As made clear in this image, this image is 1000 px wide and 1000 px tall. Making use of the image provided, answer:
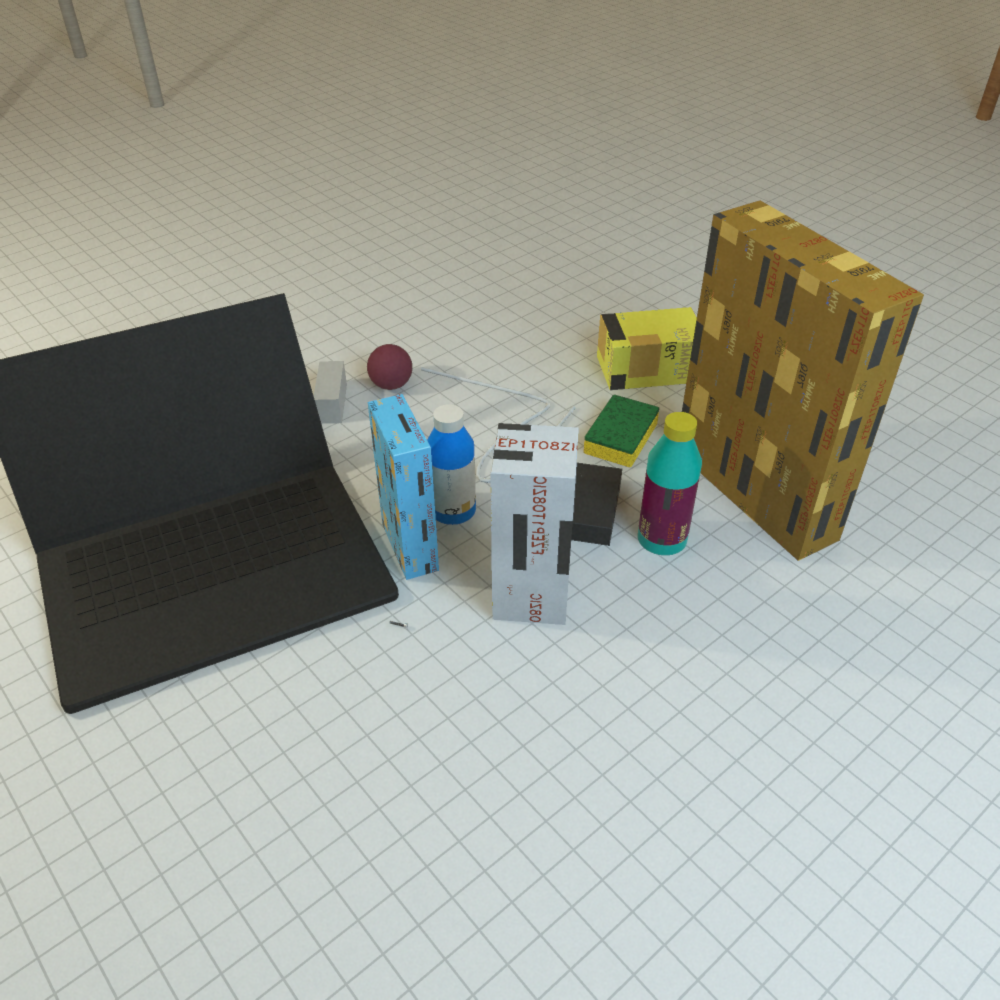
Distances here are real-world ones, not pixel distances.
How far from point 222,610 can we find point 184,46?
1.739 m

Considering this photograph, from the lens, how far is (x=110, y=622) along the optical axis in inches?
35.66

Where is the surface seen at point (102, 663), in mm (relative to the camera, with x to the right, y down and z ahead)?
(-364, 150, 870)

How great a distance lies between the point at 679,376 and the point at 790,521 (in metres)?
0.297

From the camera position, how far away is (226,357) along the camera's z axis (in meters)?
1.014

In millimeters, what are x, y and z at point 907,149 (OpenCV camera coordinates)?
(742, -638, 1730)

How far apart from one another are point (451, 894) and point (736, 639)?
35.9 centimetres

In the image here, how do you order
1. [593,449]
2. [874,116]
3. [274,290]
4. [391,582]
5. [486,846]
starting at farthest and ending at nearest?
[874,116], [274,290], [593,449], [391,582], [486,846]

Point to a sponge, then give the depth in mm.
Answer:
(621,430), 1094 mm

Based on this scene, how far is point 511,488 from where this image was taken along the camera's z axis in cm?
80.2

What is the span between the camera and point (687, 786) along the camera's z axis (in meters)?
0.791

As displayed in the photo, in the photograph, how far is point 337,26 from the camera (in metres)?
2.257

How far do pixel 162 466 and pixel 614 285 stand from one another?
0.701 metres

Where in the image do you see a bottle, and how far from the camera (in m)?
[670, 487], 0.921 m

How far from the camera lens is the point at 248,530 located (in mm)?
995

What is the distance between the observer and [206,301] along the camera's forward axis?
135.3 cm

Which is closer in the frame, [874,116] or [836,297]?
[836,297]

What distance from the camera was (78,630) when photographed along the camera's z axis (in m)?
0.899

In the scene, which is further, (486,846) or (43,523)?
(43,523)
